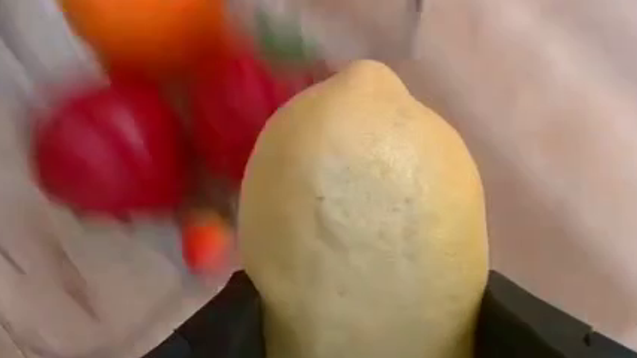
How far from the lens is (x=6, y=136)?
0.903ft

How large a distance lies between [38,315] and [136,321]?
0.057m

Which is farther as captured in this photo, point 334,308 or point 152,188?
point 152,188

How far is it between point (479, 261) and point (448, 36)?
0.174m

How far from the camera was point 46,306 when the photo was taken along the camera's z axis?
0.256 metres

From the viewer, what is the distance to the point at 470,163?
95mm

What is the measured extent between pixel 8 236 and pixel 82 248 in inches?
1.80

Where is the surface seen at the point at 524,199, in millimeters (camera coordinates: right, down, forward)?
(96, 9, 221)

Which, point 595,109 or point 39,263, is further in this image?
point 39,263

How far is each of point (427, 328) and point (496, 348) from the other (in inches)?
0.49

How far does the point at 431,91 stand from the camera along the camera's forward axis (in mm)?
237

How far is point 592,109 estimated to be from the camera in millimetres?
221

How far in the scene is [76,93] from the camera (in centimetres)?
20.6

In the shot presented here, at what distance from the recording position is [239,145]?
0.607 ft

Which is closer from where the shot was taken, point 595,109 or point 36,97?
point 595,109

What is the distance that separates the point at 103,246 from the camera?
25.5 cm

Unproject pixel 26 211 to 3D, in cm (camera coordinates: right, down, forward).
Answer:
(-15.9, 1.8, 26.6)

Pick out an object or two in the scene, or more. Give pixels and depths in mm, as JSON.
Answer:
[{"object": "pale yellow lemon", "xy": [361, 245], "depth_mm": 83}]
